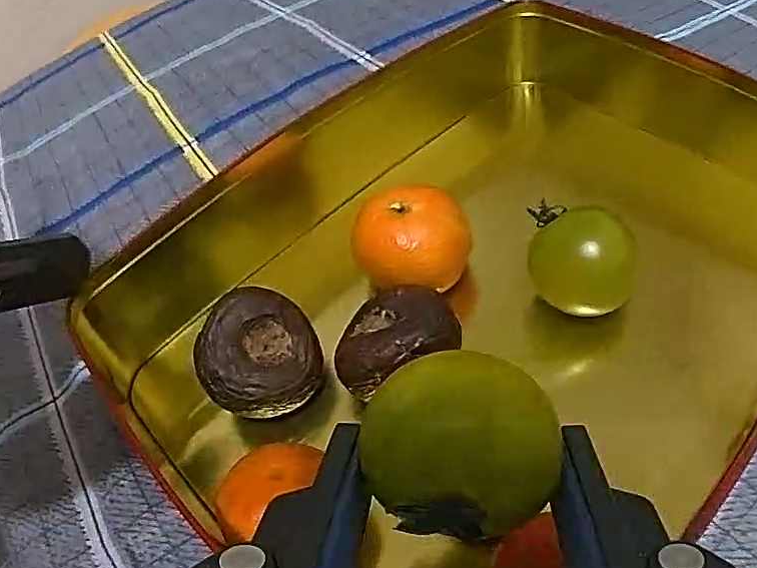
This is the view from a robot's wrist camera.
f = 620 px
What distance is there between the green tomato at column 587, row 252 and the orange fruit at column 414, row 234 (cm)? 5.5
Give the depth of the green tomato at column 587, row 252 relative to the camera. I need it in cm. 18.6
Any idea how wide the green tomato at column 587, row 252 is (cm)? 3.5
